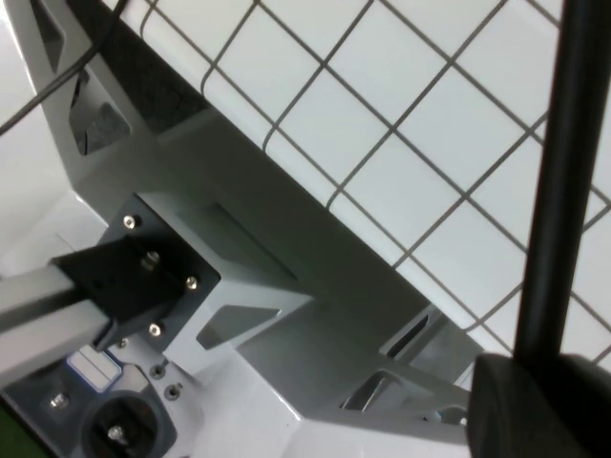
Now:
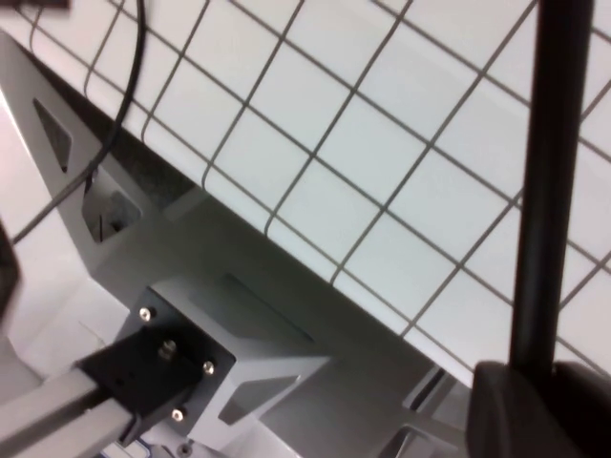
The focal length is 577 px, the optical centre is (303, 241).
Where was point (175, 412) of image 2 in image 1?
[152, 326]
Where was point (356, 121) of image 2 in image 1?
[375, 29]
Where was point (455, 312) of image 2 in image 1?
[455, 244]
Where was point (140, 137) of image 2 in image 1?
[139, 32]
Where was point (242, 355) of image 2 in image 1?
[227, 274]
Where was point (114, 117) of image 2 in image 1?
[112, 7]
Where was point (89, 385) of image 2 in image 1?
[65, 283]
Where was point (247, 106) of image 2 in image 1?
[259, 3]
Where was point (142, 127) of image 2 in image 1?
[142, 20]
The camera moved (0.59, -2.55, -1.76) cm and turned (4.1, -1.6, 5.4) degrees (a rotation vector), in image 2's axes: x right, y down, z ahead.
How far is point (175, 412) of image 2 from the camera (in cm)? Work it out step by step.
Match in image 1: (152, 326)
Lens distortion: small
With the camera's turn undone = (152, 326) rotated by (-4.1, 1.6, -5.4) degrees = (178, 381)
Disparity in y = 381 − 412 = -31 px
Pixels from centre = 381 − 241 = 140 px
Depth = (focal length × move down − pixels from centre × move ahead) ÷ disparity = (577 × (-2.55) − 140 × (-1.76)) ÷ (-31) = (-1471.35 − (-246.4)) ÷ (-31) = -1224.95 ÷ (-31) = 39.5 cm
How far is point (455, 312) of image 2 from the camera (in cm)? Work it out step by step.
Match in image 1: (455, 244)
Lens distortion: small
With the camera's turn undone = (455, 244) rotated by (-4.1, 1.6, -5.4) degrees = (474, 270)
Disparity in y = 270 − 312 = -42 px
Pixels from centre = 270 − 241 = 29 px
Depth = (focal length × move down − pixels from centre × move ahead) ÷ disparity = (577 × (-2.55) − 29 × (-1.76)) ÷ (-42) = (-1471.35 − (-51.04)) ÷ (-42) = -1420.31 ÷ (-42) = 33.8 cm
